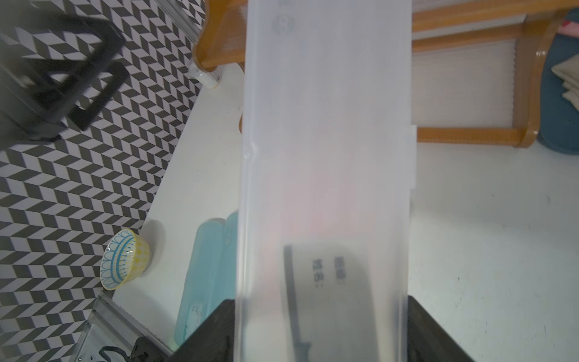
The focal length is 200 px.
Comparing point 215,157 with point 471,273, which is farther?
point 215,157

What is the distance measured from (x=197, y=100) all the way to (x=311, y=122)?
1.917ft

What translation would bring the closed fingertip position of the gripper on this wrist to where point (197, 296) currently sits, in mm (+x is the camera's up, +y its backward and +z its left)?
(-139, -283, 194)

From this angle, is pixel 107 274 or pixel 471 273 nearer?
pixel 471 273

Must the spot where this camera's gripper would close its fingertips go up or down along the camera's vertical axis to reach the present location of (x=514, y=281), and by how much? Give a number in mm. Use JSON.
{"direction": "down", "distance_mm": 51}

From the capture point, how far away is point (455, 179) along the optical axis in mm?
286

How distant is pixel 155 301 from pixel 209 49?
481 millimetres

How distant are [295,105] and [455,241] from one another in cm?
28.4

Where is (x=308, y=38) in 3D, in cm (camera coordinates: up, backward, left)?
(7.0, -10.2, -0.5)

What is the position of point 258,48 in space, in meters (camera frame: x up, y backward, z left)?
(0.066, -0.104, 0.020)

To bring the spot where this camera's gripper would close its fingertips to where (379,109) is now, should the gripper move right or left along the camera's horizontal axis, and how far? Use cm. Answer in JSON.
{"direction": "right", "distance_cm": 3.4}

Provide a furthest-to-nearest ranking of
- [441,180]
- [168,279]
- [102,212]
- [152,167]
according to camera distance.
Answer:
[152,167]
[102,212]
[168,279]
[441,180]

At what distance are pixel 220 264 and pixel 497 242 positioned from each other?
1.382 feet

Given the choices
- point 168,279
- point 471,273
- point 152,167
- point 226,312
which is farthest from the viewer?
point 152,167

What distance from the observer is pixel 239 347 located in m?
0.078

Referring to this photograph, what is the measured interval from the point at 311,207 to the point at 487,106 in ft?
1.140

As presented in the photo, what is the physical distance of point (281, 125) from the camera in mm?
99

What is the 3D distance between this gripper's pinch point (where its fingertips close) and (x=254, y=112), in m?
0.090

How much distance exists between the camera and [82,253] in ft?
1.648

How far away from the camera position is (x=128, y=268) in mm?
493

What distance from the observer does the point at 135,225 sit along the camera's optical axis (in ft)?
1.923

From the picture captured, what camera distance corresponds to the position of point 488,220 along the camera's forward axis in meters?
0.259

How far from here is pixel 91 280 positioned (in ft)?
1.711

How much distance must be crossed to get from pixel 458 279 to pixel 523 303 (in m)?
0.061

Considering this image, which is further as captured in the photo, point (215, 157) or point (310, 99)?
point (215, 157)

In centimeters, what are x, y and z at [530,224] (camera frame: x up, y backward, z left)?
(-4.2, -24.3, -28.0)

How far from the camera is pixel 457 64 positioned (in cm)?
31.8
